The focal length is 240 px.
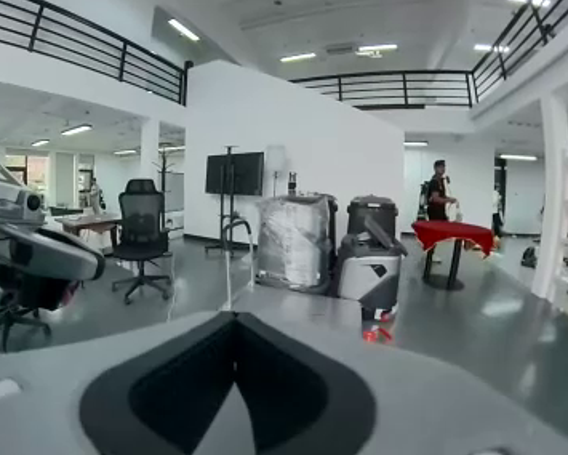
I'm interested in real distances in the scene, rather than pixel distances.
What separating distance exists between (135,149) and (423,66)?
32.129ft

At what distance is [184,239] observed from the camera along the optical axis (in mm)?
4676

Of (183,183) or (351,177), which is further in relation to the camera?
(183,183)

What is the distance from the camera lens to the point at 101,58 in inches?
97.74

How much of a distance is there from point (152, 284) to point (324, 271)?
5.641 feet

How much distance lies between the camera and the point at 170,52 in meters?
4.986

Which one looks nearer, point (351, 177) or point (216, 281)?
point (216, 281)

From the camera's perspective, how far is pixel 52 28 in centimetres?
161.8

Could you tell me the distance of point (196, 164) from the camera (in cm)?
435.1

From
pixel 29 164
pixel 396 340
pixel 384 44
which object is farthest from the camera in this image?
pixel 384 44

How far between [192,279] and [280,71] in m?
8.058

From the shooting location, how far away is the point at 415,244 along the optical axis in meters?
5.078

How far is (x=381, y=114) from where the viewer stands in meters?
4.597

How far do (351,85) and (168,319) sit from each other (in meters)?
5.566

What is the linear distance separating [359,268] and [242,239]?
255.7 cm

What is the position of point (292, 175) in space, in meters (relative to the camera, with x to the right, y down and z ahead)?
(0.094, -0.552, 2.569)

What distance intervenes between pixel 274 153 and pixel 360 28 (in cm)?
590.9

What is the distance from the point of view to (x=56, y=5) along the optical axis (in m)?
1.535

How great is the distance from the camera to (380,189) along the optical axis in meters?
3.506

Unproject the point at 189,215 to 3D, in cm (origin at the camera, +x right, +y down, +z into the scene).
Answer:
(-185.9, -21.4, 454.6)

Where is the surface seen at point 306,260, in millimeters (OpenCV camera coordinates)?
(210, 306, 2294)

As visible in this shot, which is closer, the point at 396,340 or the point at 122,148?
the point at 396,340

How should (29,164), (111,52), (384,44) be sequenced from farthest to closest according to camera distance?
(384,44) → (29,164) → (111,52)
